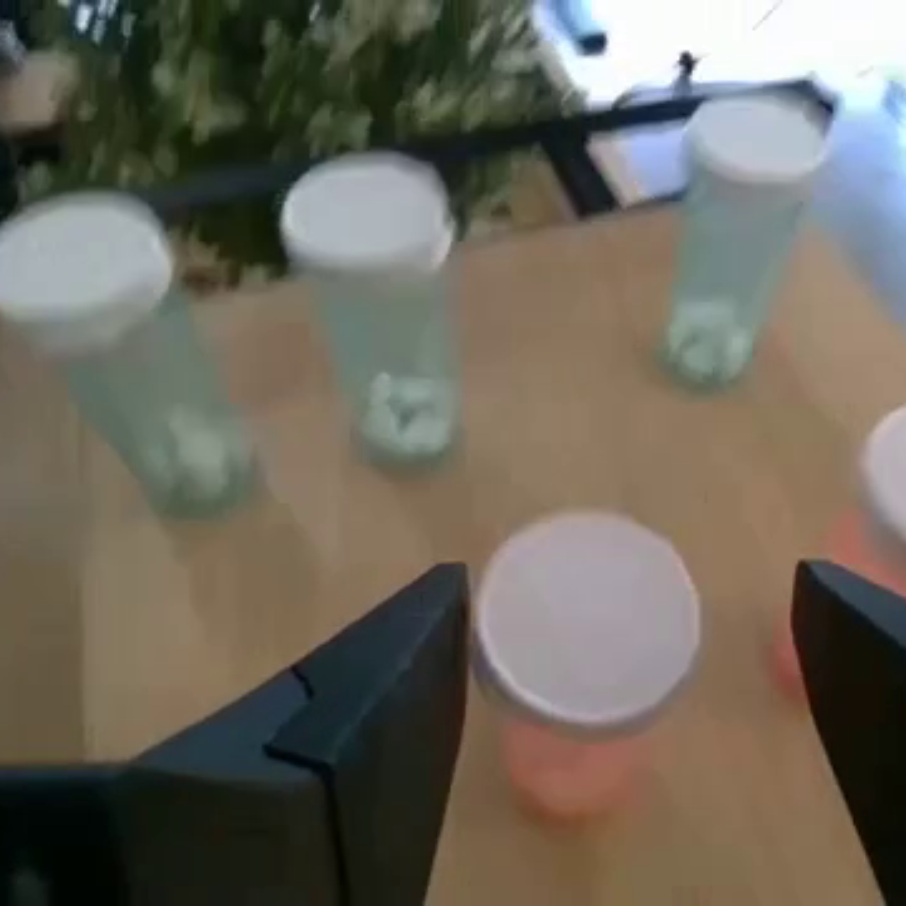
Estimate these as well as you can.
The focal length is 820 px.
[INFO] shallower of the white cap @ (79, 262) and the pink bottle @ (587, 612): pink bottle
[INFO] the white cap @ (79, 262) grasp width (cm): 2.7
